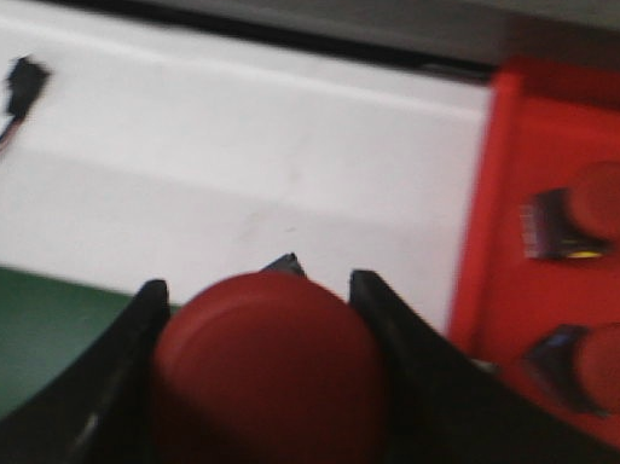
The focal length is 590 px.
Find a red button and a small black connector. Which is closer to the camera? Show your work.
Red button: pixel (609, 361), depth ≈ 25.8 cm
Small black connector: pixel (29, 76), depth ≈ 39.1 cm
Compare the depths: 25.8 < 39.1
Closer to the camera: red button
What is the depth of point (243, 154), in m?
0.378
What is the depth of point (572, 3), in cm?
29.0
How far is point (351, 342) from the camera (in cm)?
8.7
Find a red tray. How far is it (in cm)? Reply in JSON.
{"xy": [561, 119], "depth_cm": 36.6}
